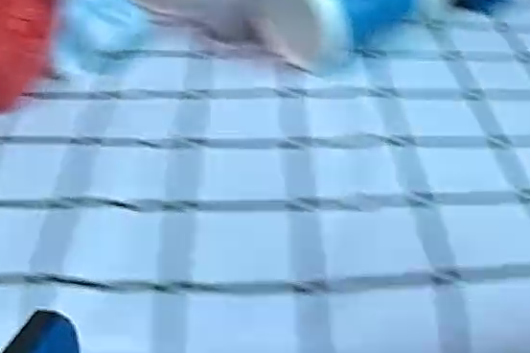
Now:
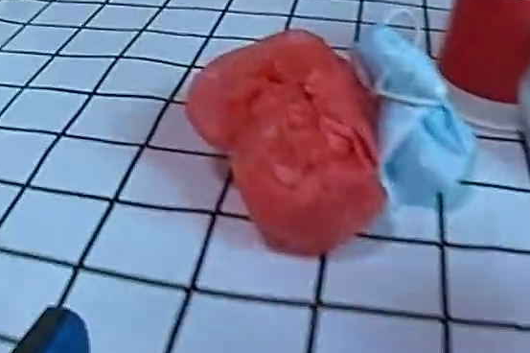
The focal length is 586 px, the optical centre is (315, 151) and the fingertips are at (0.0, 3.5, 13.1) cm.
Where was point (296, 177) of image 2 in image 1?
out of view
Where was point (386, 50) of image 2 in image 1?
out of view
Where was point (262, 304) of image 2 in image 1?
out of view
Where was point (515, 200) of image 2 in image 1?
[174, 61]
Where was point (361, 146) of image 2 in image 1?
[34, 25]
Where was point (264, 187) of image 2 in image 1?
out of view
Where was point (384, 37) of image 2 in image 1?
out of view
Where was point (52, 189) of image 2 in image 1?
out of view
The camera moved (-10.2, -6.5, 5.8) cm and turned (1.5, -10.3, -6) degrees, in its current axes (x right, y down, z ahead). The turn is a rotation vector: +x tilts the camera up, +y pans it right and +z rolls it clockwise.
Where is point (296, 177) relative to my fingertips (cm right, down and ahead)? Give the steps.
Match in image 1: out of view, so can't triangulate
Depth by eye: about 20.4 cm
Right of the camera = (x - centre x) * depth / focal length = (296 - 315) * 20.4 / 586 = -0.7 cm
Down from the camera = (y - centre y) * depth / focal length = (177 - 151) * 20.4 / 586 = 0.9 cm
From the fingertips = (right, down, depth) - fingertips = (-0.7, 0.9, 20.4) - (0.0, 3.5, 13.1) = (-0.7, -2.6, 7.3) cm
Is that point where the fingertips would close? no
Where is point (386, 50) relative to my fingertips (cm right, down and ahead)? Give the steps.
Match in image 1: out of view, so can't triangulate
Depth by eye: about 24.0 cm
Right of the camera = (x - centre x) * depth / focal length = (386 - 315) * 24.0 / 586 = 2.9 cm
Down from the camera = (y - centre y) * depth / focal length = (50 - 151) * 24.0 / 586 = -4.1 cm
From the fingertips = (right, down, depth) - fingertips = (2.9, -4.1, 24.0) - (0.0, 3.5, 13.1) = (2.9, -7.6, 10.9) cm
Is that point where the fingertips would close? no
